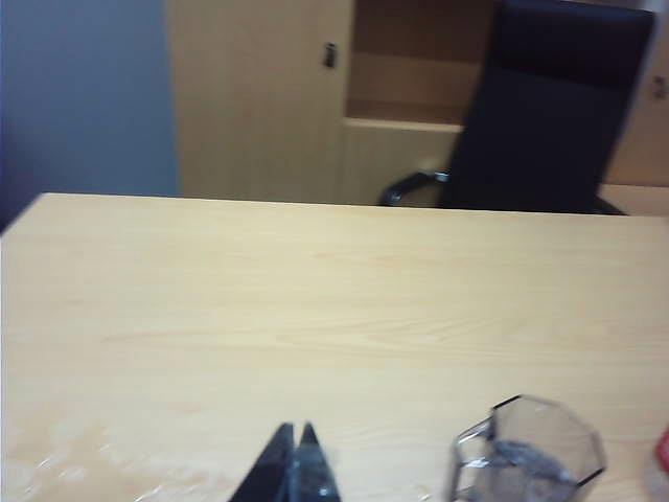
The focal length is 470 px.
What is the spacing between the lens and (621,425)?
1.646 feet

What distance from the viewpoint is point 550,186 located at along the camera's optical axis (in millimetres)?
1349

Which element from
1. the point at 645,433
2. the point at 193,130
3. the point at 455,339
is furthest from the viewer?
the point at 193,130

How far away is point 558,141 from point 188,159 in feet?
3.672

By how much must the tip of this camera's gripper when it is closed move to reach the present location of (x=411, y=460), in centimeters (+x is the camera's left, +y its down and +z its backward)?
(-7.1, 15.2, -34.0)

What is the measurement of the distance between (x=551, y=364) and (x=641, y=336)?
6.84 inches

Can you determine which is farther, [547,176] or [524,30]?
[547,176]

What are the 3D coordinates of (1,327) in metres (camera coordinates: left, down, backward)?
(0.382, 0.084, -0.531)

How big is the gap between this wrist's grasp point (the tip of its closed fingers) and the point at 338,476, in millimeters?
355

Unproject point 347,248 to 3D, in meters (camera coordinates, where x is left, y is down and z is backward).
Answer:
(-0.007, -0.006, -0.785)

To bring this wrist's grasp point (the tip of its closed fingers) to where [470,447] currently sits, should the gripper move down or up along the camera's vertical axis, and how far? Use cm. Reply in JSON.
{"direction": "down", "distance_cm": 10.3}

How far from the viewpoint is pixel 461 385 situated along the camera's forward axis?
1.738 feet

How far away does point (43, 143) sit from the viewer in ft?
5.852

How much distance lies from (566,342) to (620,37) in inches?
35.41

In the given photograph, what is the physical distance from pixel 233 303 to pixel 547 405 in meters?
0.391

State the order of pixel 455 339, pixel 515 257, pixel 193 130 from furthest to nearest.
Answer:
pixel 193 130, pixel 515 257, pixel 455 339

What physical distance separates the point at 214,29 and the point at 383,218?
871mm

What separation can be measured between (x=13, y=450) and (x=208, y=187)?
4.165 feet

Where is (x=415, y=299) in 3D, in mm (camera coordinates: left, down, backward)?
(-102, 67, -673)

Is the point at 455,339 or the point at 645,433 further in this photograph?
the point at 455,339

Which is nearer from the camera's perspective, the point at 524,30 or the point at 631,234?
the point at 631,234

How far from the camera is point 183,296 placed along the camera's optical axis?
0.618 m

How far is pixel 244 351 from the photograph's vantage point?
21.22 inches

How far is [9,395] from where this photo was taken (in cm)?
45.1

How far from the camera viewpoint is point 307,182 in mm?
1613

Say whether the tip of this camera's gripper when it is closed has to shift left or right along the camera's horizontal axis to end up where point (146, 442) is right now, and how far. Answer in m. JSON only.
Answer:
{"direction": "left", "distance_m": 0.165}

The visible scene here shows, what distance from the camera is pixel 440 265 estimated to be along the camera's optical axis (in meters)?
0.769
